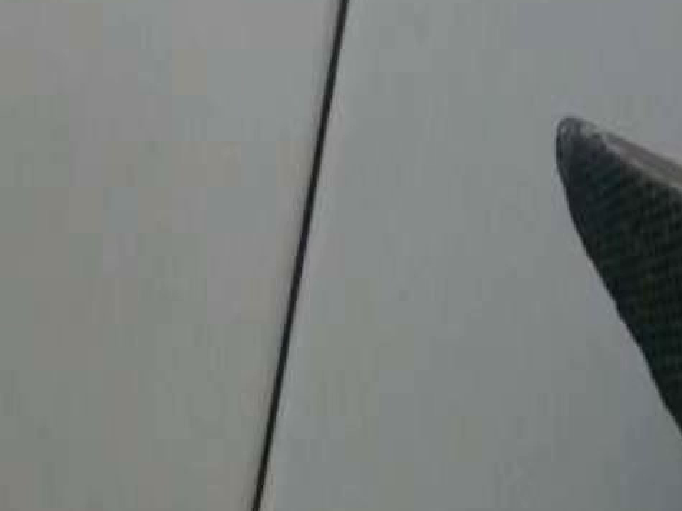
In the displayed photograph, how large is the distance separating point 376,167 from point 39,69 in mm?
321

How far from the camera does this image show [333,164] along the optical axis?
2.106 feet

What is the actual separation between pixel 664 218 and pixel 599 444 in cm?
62.8

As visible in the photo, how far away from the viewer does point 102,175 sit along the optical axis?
624mm

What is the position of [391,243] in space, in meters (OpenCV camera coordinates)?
(0.043, -0.010, 0.655)

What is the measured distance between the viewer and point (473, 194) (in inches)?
25.79

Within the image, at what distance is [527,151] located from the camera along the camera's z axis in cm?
65.4

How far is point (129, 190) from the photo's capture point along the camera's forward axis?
62.8 centimetres

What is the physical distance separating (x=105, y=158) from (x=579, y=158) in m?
0.563

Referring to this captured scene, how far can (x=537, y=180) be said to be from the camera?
2.156 feet

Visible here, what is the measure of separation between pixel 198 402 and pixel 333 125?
9.15 inches

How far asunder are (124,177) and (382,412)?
11.40 inches

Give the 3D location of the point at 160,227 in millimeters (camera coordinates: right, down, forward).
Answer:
(-169, -19, 635)

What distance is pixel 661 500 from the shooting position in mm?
702

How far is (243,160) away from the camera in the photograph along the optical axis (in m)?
0.634

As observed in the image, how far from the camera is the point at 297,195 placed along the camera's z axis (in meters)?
0.643

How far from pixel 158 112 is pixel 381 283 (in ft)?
0.773

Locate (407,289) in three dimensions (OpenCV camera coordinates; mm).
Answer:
(57, 21, 662)
